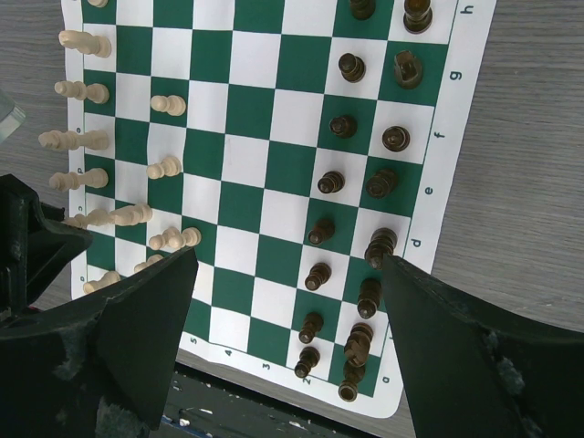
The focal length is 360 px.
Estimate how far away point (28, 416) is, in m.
0.062
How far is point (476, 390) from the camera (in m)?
0.073
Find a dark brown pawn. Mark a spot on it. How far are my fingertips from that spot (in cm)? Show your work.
Where the fingertips would meet: pixel (286, 261), depth ≈ 14.9 cm
Dark brown pawn: pixel (313, 323), depth ≈ 27.6 cm
Forward = object depth - fingertip depth = 27.6 - 14.9 = 12.7 cm
Right of the fingertips ≈ 1.8 cm
Down from the fingertips ≈ 6.3 cm
Straight-line distance = √(forward² + right² + down²) = √(12.7² + 1.8² + 6.3²) = 14.3 cm
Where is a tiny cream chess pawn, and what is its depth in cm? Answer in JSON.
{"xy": [173, 105], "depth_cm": 27.5}
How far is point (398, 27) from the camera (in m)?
0.224
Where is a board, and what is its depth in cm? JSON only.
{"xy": [252, 68], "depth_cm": 26.1}
